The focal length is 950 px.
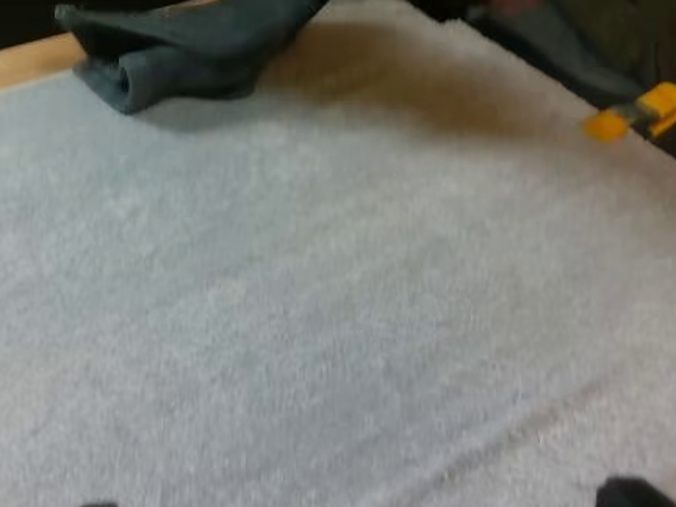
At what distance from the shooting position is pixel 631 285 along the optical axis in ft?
1.80

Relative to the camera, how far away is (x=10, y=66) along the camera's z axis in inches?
24.50

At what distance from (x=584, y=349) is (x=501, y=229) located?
0.10 meters

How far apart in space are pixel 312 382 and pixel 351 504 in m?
0.07

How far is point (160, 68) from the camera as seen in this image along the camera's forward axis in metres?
0.59

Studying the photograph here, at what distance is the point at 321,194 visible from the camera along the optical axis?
566 mm

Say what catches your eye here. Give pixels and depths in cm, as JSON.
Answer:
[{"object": "crumpled towel", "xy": [188, 38], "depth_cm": 59.6}]

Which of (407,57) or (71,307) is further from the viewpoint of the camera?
(407,57)

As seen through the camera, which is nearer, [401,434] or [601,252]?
[401,434]

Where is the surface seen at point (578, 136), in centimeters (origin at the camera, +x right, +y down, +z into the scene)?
(16.0, -7.8, 64.2)

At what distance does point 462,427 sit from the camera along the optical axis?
18.17 inches

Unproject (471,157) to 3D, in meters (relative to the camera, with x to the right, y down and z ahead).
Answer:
(0.086, -0.062, 0.612)

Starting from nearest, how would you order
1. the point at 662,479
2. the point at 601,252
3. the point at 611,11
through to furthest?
1. the point at 662,479
2. the point at 601,252
3. the point at 611,11

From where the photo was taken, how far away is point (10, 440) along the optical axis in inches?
16.63

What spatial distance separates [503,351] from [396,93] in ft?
0.72

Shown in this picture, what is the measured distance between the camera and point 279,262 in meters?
0.52

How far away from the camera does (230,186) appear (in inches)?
22.11

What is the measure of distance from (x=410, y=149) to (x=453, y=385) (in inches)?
7.23
